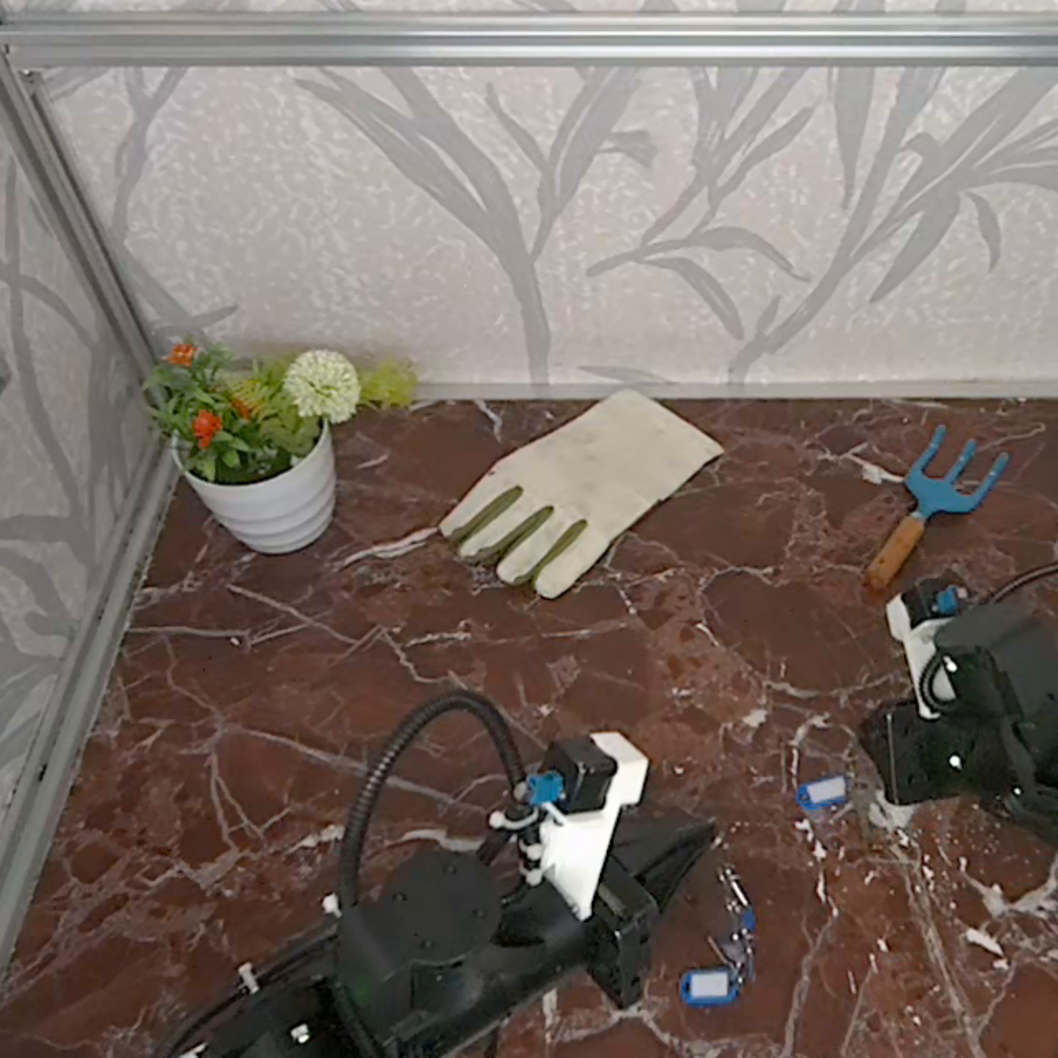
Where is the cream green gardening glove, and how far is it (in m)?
(549, 516), 1.116 m
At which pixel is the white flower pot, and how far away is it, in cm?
(285, 509), 105.8 cm
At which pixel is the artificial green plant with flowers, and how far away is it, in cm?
(235, 422), 100.8 cm
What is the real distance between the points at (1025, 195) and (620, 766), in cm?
73.1
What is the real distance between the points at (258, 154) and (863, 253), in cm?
55.7
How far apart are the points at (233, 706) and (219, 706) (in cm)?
1.5
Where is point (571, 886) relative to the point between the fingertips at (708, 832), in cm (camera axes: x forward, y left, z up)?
-7.0, 7.5, -1.0
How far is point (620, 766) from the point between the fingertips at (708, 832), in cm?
12.3
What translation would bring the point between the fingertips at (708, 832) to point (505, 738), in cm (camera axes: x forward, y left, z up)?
-11.2, 10.4, 7.8
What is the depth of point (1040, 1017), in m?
0.850
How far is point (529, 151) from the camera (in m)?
1.079
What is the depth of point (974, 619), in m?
0.749
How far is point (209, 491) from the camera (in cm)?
103.4
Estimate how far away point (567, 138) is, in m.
1.062
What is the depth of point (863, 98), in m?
1.043
